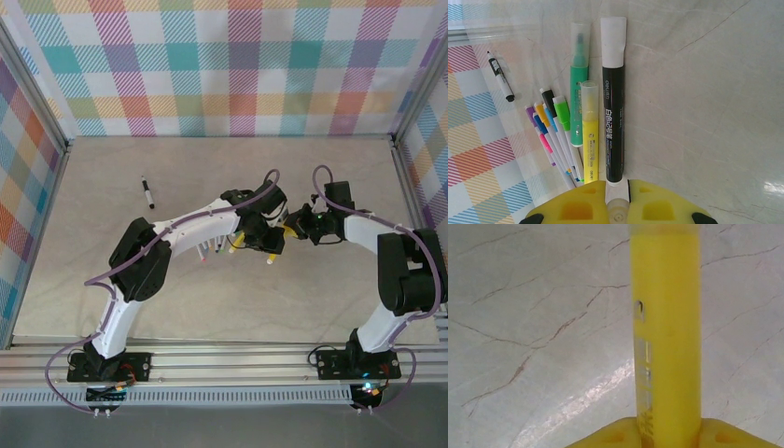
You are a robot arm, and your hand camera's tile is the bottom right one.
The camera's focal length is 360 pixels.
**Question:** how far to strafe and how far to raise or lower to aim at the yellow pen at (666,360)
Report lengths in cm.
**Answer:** 0.1 cm to the left; 2.8 cm up

